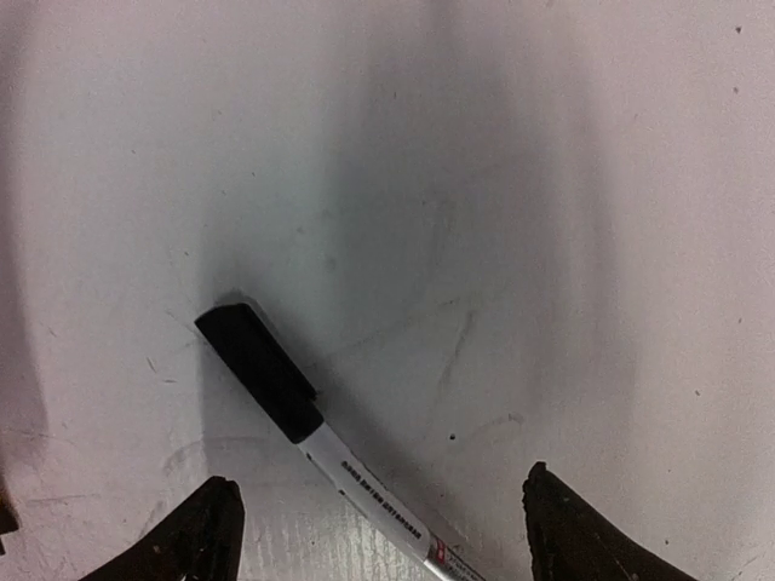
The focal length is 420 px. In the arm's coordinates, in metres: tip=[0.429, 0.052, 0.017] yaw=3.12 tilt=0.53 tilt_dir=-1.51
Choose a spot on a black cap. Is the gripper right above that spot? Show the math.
Black cap: at (235, 332)
Where the gripper would land: (389, 479)
Offset right in the image: about -0.041 m
Offset up in the image: about 0.041 m
Image right, in the arm's axes = (cos(yaw), sin(yaw)) = (cos(3.12), sin(3.12)) = (-1.000, 0.022)
Image up, in the arm's axes = (-sin(yaw), cos(yaw)) = (-0.022, -1.000)
Move = offset right * image right + offset up * image up = -0.041 * (-1.000, 0.022) + 0.041 * (-0.022, -1.000) = (0.040, -0.042) m
Goal = tip + move = (0.429, 0.052) + (0.040, -0.042) = (0.469, 0.010) m
Length of the move = sqrt(0.040^2 + (-0.042)^2) = 0.058 m
Lined up (within 0.02 m)? 0.058 >= 0.02, so no
